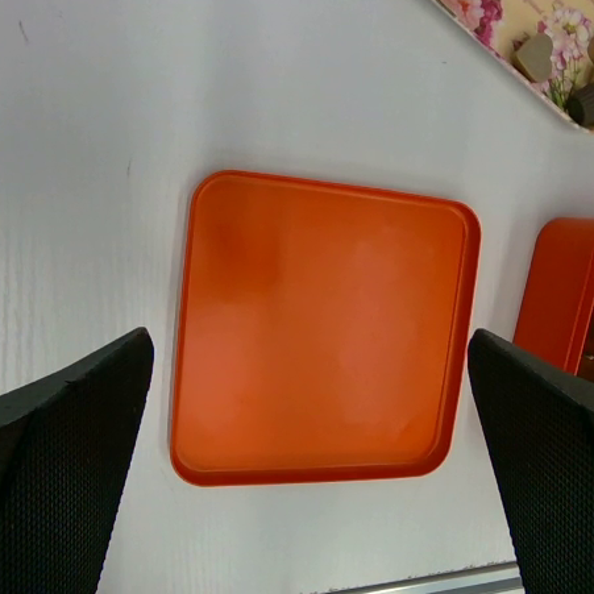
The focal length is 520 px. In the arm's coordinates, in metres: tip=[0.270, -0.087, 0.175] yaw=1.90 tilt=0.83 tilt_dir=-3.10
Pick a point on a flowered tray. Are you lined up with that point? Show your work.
Flowered tray: pixel (514, 0)
Spot straight below the gripper: (230, 287)
Offset right in the image ≈ 0.181 m
Offset up in the image ≈ 0.180 m
Image right, in the arm's axes = (cos(yaw), sin(yaw)) = (cos(1.90), sin(1.90)) = (-0.323, 0.946)
Image up, in the arm's axes = (-sin(yaw), cos(yaw)) = (-0.946, -0.323)
Move = offset right × image right + offset up × image up = 0.181 × (-0.323, 0.946) + 0.180 × (-0.946, -0.323) = (-0.229, 0.113) m
New position = tip + move = (0.270, -0.087) + (-0.229, 0.113) = (0.041, 0.026) m
Distance to move = √((-0.229)² + 0.113²) = 0.255 m
Lined up (within 0.02 m)? 0.255 ≥ 0.02, so no
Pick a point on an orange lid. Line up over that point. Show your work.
Orange lid: pixel (327, 303)
Spot straight below the gripper: (230, 287)
Offset right in the image ≈ 0.059 m
Offset up in the image ≈ -0.012 m
Image right, in the arm's axes = (cos(yaw), sin(yaw)) = (cos(1.90), sin(1.90)) = (-0.323, 0.946)
Image up, in the arm's axes = (-sin(yaw), cos(yaw)) = (-0.946, -0.323)
Move = offset right × image right + offset up × image up = 0.059 × (-0.323, 0.946) + (-0.012) × (-0.946, -0.323) = (-0.008, 0.060) m
New position = tip + move = (0.270, -0.087) + (-0.008, 0.060) = (0.262, -0.027) m
Distance to move = √((-0.008)² + 0.060²) = 0.061 m
Lined up before moving (within 0.02 m)? 0.061 ≥ 0.02, so no
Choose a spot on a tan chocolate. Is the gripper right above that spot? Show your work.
Tan chocolate: pixel (532, 59)
Spot straight below the gripper: (230, 287)
Offset right in the image ≈ 0.190 m
Offset up in the image ≈ 0.141 m
Image right, in the arm's axes = (cos(yaw), sin(yaw)) = (cos(1.90), sin(1.90)) = (-0.323, 0.946)
Image up, in the arm's axes = (-sin(yaw), cos(yaw)) = (-0.946, -0.323)
Move = offset right × image right + offset up × image up = 0.190 × (-0.323, 0.946) + 0.141 × (-0.946, -0.323) = (-0.195, 0.134) m
New position = tip + move = (0.270, -0.087) + (-0.195, 0.134) = (0.075, 0.047) m
Distance to move = √((-0.195)² + 0.134²) = 0.237 m
Lined up (within 0.02 m)? 0.237 ≥ 0.02, so no
